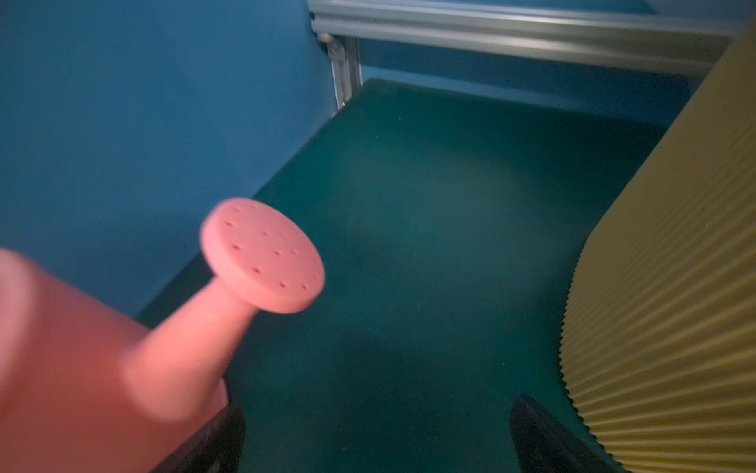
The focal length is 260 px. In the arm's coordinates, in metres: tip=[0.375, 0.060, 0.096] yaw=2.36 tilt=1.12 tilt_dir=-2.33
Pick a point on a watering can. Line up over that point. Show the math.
Watering can: pixel (111, 390)
Going straight down, the gripper lands at: (375, 440)
Offset right in the picture: about -0.090 m
Offset up in the picture: about 0.007 m
Picture right, in the arm's axes = (cos(yaw), sin(yaw)) = (cos(2.36), sin(2.36)) = (-0.710, 0.704)
Picture up, in the arm's axes = (-sin(yaw), cos(yaw)) = (-0.704, -0.710)
Move = offset right * picture right + offset up * picture up = -0.090 * (-0.710, 0.704) + 0.007 * (-0.704, -0.710) = (0.059, -0.068) m
Target = tip + move = (0.375, 0.060) + (0.059, -0.068) = (0.434, -0.008) m
Length of the move = sqrt(0.059^2 + (-0.068)^2) = 0.090 m
Lined up before moving (within 0.02 m)? 0.090 >= 0.02, so no
